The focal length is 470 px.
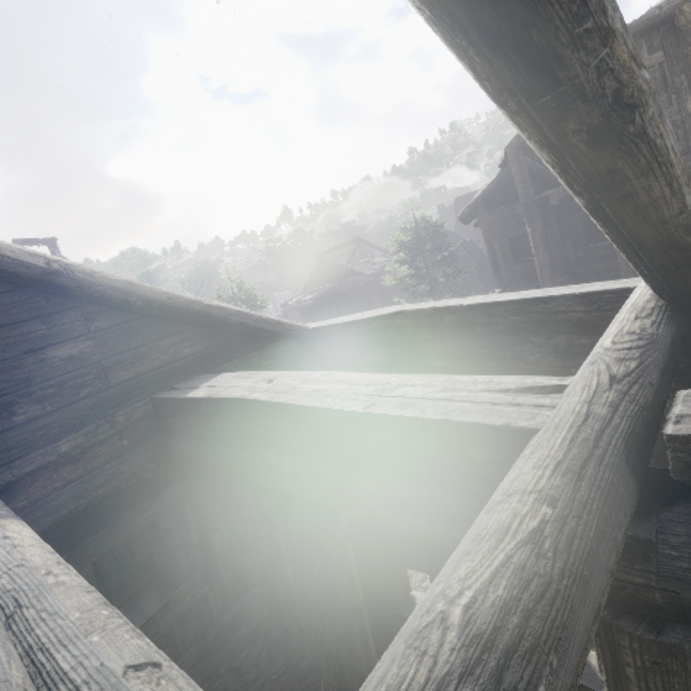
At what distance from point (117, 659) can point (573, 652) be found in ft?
4.19

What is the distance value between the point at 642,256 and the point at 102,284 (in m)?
4.59

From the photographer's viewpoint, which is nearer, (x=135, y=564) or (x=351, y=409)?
(x=351, y=409)

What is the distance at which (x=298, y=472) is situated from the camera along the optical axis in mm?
3386

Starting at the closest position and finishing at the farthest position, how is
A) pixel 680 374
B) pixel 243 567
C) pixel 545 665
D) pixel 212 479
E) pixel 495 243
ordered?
pixel 545 665
pixel 680 374
pixel 212 479
pixel 243 567
pixel 495 243

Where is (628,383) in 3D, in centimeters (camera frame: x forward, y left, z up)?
(235, -135, -17)

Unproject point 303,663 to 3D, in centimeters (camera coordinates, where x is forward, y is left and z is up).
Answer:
(681, 61, -431)

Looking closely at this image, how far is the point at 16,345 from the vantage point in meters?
4.18

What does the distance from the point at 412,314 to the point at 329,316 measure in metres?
34.6

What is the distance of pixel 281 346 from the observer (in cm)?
625

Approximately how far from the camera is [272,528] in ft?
20.8

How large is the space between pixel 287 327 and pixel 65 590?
180 inches

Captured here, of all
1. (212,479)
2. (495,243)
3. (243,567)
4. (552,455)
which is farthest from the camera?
(495,243)

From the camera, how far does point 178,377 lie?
530cm

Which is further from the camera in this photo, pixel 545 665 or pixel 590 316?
pixel 590 316

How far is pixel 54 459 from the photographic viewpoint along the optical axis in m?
4.20

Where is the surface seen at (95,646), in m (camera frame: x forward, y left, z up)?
(1.50, 0.78, -0.93)

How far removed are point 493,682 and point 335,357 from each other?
17.5 ft

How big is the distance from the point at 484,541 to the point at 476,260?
33.9 meters

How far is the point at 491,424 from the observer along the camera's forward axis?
2289mm

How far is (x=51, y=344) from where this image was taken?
4.39m

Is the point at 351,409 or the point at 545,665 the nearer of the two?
the point at 545,665

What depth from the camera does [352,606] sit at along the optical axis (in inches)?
158
